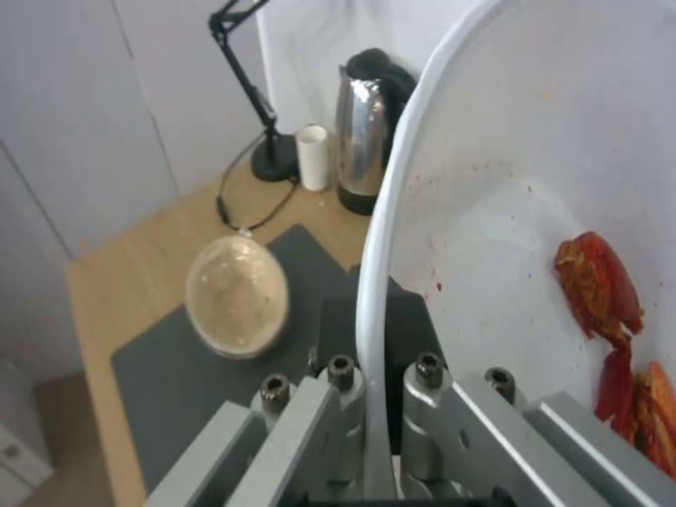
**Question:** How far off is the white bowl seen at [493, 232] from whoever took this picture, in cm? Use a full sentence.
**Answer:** From where the picture was taken, the white bowl seen at [493, 232] is about 19.1 cm away.

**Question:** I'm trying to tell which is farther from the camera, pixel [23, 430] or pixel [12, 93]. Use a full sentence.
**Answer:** From the camera's viewpoint, the farther of pixel [23, 430] and pixel [12, 93] is pixel [23, 430].

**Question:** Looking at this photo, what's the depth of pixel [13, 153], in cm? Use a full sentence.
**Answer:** The photo places pixel [13, 153] at a depth of 99.4 cm.

